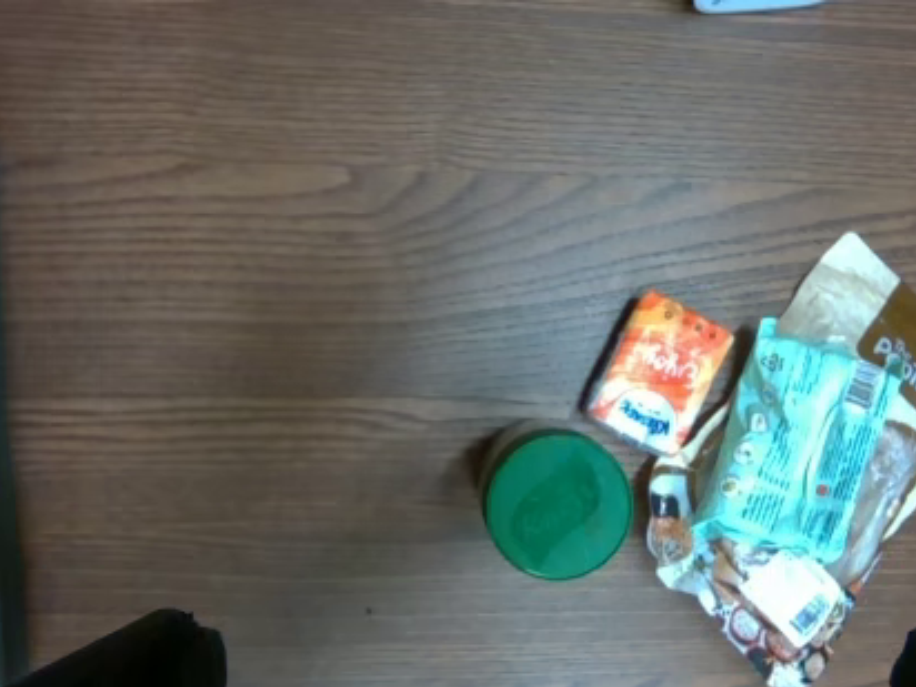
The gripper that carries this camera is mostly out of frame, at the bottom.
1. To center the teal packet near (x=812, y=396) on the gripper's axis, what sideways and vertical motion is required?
Right by 13cm, down by 9cm.
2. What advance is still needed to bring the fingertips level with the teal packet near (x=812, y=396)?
27cm.
